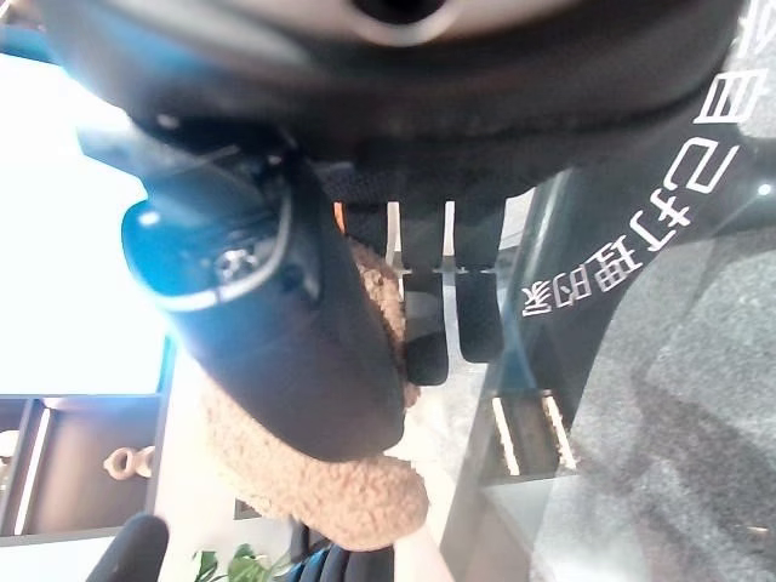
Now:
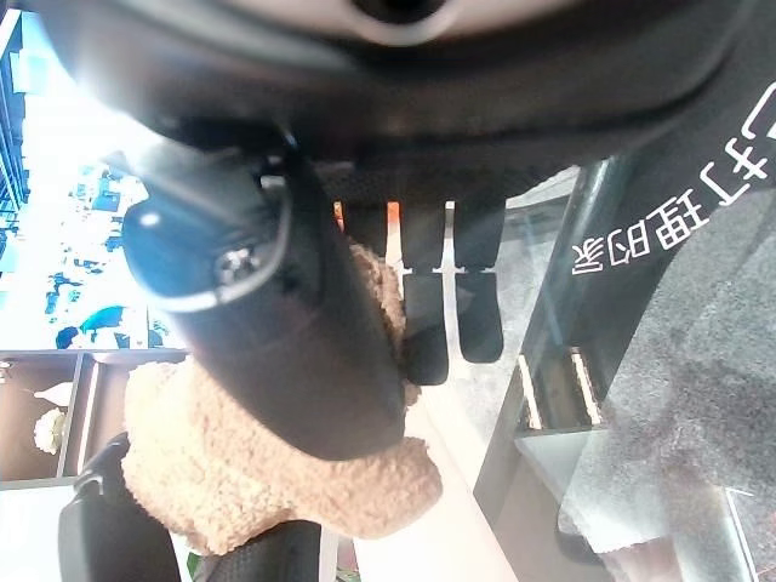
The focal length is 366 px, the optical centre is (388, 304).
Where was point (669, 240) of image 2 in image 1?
[608, 283]
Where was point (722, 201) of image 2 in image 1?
[650, 247]
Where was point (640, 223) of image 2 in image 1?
[581, 267]
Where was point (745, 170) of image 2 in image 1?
[669, 218]
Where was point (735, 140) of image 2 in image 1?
[659, 190]
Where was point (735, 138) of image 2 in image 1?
[659, 189]
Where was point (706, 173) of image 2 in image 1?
[636, 221]
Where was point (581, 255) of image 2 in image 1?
[530, 297]
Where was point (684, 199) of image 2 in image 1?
[618, 245]
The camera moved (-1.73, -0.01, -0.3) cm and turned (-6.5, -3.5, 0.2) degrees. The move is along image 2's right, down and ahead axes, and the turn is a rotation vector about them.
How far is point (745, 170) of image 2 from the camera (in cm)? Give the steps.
Match in image 1: (669, 218)
Lens distortion: small
Corrected for the turn = (669, 218) rotated by (6.5, 3.5, -0.2) degrees = (717, 166)
Disparity in x = 717 - 745 = -28 px
Pixels from centre = 717 - 388 = 329 px
Depth = (focal length * move right - pixels from centre * move ahead) / disparity = (366 * (-1.73) - 329 * (-0.3)) / (-28) = (-633.18 - (-98.7)) / (-28) = -534.48 / (-28) = 19.1 cm
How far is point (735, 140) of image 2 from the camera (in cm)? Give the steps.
Match in image 1: (659, 190)
Lens distortion: small
Corrected for the turn = (659, 190) rotated by (6.5, 3.5, -0.2) degrees = (708, 134)
Disparity in x = 708 - 735 = -27 px
Pixels from centre = 708 - 388 = 320 px
Depth = (focal length * move right - pixels from centre * move ahead) / disparity = (366 * (-1.73) - 320 * (-0.3)) / (-27) = (-633.18 - (-96)) / (-27) = -537.18 / (-27) = 19.9 cm
